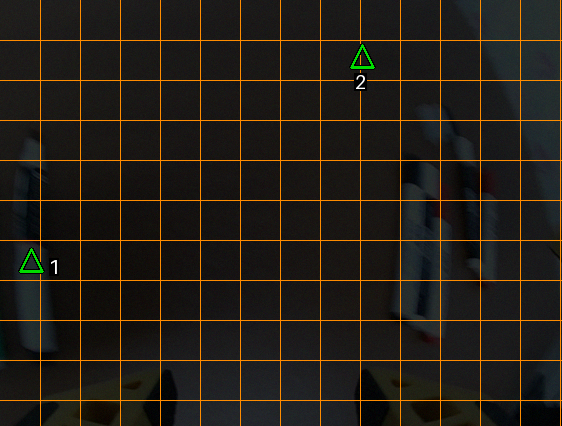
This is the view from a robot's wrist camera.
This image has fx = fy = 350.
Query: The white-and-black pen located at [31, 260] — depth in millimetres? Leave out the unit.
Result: 141
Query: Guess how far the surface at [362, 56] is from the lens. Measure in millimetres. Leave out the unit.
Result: 313
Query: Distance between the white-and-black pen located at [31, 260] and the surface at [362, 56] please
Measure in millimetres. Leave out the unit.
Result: 327
